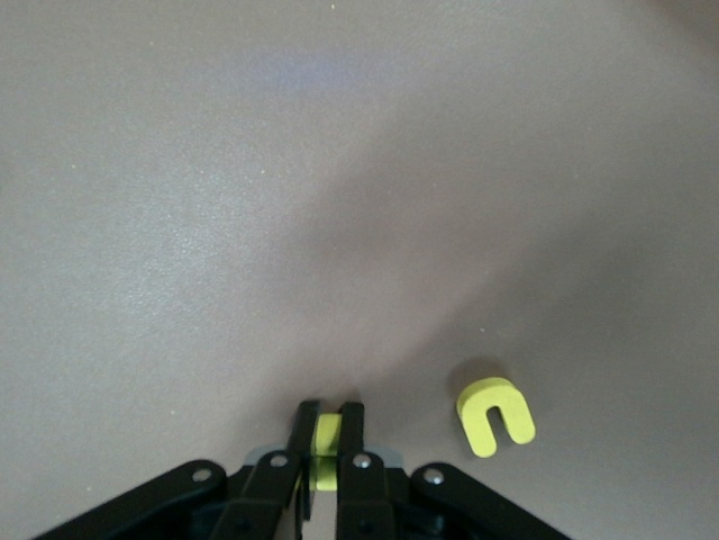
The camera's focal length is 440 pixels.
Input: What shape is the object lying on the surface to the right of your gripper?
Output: An arch, like an upside-down U
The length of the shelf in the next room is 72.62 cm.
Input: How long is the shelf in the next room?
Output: The shelf in the next room is 72.62 cm long.
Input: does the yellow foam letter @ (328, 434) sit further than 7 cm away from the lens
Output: yes
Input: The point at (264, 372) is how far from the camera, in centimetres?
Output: about 15.8 cm
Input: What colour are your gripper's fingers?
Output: Black
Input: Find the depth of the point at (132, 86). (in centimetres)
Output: about 14.7 cm
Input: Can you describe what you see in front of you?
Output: I see a plain, greyish surface with soft shadows across it. My black gripper fingers reach in from the bottom edge with a yellow object between them, and another yellow piece lies on the surface to their right.
